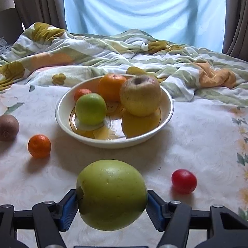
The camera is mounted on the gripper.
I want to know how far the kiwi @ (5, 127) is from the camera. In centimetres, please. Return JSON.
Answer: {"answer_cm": 30.3}
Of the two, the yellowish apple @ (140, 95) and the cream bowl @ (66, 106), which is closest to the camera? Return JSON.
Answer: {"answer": "yellowish apple"}
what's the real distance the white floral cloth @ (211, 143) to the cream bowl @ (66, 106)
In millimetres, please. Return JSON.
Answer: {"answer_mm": 259}
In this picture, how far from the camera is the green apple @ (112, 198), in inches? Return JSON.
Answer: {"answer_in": 4.3}
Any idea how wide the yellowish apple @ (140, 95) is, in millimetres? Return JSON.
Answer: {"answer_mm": 67}
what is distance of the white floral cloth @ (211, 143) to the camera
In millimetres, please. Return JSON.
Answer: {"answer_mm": 281}
